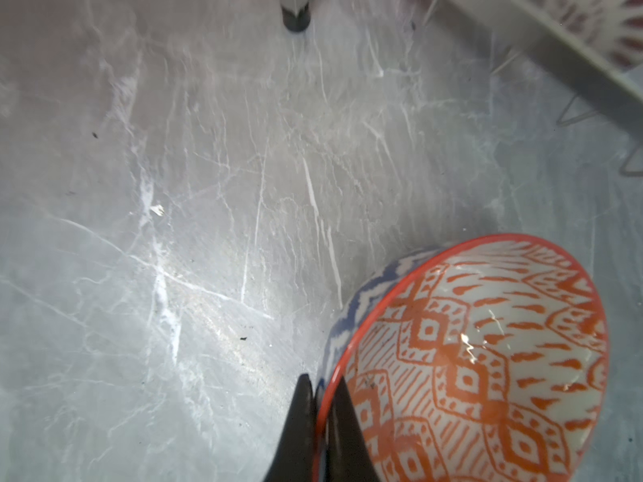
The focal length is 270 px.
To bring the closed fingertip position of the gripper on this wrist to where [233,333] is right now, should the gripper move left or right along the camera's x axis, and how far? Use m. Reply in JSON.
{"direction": "left", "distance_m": 0.051}

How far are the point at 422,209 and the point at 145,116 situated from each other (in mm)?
173

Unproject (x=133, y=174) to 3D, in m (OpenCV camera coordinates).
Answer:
(-0.112, -0.037, 0.160)

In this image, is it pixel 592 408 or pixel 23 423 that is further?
pixel 23 423

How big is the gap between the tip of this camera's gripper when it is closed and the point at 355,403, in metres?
0.028

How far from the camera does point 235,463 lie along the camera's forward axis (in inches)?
6.52

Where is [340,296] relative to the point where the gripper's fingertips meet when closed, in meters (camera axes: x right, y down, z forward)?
(0.013, -0.017, 0.067)

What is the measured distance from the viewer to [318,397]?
80 millimetres

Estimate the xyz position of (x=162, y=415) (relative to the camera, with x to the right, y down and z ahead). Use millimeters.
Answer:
(-95, 98, 165)

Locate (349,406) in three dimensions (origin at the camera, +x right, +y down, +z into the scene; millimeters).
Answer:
(8, 43, 77)

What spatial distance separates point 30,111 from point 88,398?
164mm

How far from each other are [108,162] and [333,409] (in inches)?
7.00

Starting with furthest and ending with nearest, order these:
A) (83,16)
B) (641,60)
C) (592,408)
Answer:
(83,16) → (592,408) → (641,60)

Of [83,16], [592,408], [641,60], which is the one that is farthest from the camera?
[83,16]

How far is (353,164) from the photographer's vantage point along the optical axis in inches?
6.33

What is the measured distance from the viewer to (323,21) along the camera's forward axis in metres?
0.158

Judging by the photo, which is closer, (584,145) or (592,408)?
(592,408)

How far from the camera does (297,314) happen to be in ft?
0.535

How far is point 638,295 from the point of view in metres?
0.165

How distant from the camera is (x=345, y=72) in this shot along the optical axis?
0.159 metres

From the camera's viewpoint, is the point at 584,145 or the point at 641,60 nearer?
the point at 641,60

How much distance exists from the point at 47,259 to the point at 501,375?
254mm

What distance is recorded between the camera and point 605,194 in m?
0.163

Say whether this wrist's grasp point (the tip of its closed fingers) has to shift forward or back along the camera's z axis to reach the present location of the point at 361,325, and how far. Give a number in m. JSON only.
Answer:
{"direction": "back", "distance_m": 0.024}

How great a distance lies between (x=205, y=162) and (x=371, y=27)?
0.409 ft

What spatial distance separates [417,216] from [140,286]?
17.0cm

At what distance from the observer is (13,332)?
0.163 m
